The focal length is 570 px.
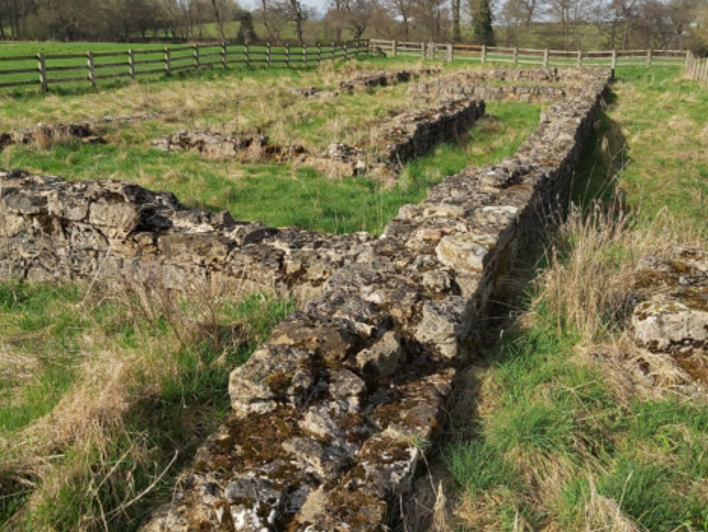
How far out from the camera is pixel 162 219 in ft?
18.0

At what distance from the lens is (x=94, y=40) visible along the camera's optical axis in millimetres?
57968

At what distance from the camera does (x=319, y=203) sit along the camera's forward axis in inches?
313

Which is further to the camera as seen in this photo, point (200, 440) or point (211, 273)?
point (211, 273)

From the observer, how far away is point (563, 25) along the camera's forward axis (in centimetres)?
5642

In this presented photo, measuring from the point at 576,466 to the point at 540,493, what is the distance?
0.80 ft

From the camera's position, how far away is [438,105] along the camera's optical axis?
1463 centimetres

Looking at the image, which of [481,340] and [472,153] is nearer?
[481,340]

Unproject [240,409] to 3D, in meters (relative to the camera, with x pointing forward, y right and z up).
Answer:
(2.78, -0.56, -0.70)

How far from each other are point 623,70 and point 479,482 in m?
34.1

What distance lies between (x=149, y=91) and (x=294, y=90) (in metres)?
5.07

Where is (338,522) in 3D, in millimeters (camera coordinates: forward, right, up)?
(2158, -58, -953)

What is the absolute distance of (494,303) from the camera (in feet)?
14.2

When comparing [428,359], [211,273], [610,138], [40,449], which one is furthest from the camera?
[610,138]

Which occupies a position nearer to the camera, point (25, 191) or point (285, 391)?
point (285, 391)

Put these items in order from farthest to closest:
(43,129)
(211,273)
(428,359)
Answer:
(43,129)
(211,273)
(428,359)

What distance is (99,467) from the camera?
257 centimetres

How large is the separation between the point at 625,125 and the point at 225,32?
60.9m

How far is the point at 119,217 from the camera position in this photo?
529 cm

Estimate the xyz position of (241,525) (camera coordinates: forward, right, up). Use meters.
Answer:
(2.16, -0.42, -0.97)

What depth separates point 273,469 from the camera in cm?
240

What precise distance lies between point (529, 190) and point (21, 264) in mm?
5304

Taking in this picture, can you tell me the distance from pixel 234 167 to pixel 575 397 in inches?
318
